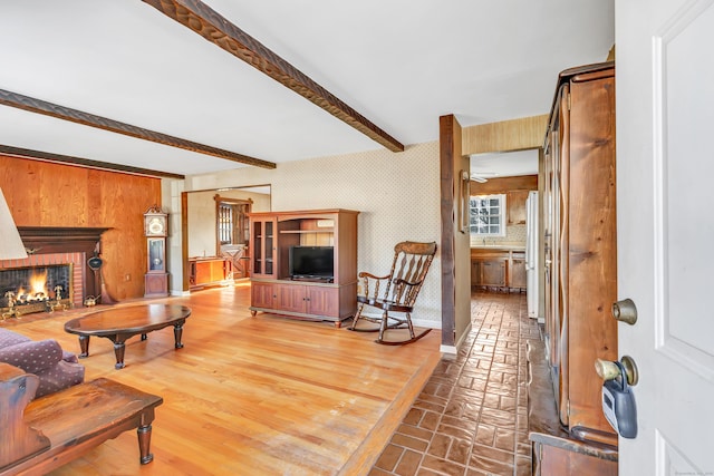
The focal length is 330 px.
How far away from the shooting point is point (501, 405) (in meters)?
2.48

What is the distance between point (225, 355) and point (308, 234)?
8.01ft

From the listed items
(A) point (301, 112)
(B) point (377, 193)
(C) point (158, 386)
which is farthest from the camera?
(B) point (377, 193)

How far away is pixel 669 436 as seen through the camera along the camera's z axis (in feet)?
2.06

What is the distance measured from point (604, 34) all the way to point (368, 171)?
10.6 feet

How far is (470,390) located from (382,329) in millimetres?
1367

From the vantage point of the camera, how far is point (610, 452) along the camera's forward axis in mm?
1245

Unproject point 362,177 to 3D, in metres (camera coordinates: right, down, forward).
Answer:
(0.08, -0.92, 5.05)

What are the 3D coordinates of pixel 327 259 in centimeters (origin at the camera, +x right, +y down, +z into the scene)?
(-45, 32, 496)

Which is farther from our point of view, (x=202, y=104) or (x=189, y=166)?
(x=189, y=166)

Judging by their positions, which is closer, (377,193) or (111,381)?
(111,381)

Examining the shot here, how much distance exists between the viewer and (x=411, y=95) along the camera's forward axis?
3.04 meters

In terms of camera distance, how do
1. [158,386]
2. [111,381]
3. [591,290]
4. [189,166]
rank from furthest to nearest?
[189,166] > [158,386] > [111,381] > [591,290]

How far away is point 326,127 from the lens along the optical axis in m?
3.96

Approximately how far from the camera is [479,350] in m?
3.61

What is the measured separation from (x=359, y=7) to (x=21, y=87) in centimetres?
301

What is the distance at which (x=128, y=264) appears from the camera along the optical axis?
6.62m

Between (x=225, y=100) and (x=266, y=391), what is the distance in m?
2.66

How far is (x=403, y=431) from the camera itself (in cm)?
215

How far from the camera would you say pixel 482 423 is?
7.36 ft

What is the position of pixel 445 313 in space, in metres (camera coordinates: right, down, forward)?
(0.94, 0.81, 3.51)

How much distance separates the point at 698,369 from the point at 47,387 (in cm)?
282

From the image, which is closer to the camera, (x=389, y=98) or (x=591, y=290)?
(x=591, y=290)
